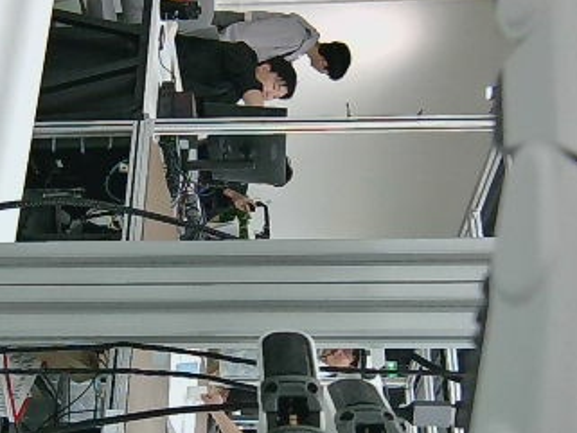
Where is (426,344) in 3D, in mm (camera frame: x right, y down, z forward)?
(80, 74, 488)

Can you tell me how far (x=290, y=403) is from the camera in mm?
229

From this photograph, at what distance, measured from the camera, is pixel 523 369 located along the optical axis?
0.083m

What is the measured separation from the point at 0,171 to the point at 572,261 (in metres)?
1.212

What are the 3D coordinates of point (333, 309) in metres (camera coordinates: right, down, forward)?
(0.026, 0.054, 0.481)

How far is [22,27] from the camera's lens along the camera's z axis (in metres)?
1.347

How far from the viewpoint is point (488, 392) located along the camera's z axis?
8.7cm

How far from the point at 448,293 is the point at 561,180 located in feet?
1.328

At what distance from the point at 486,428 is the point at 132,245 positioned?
431mm

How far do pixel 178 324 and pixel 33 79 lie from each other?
1.032 meters

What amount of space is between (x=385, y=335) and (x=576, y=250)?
406 mm

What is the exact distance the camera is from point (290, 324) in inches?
18.89

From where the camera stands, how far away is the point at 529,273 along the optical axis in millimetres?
85

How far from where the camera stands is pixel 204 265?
0.493 meters

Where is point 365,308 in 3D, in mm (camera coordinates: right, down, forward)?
(44, 53, 481)

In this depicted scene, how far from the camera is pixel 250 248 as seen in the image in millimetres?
497

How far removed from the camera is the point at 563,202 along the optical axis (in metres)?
0.085
